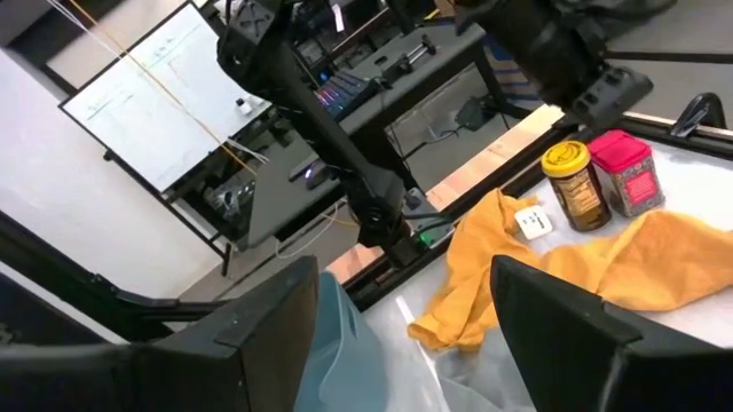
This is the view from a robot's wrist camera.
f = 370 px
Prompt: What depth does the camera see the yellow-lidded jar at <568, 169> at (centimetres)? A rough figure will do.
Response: 42

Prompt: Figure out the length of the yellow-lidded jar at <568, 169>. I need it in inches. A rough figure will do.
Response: 4

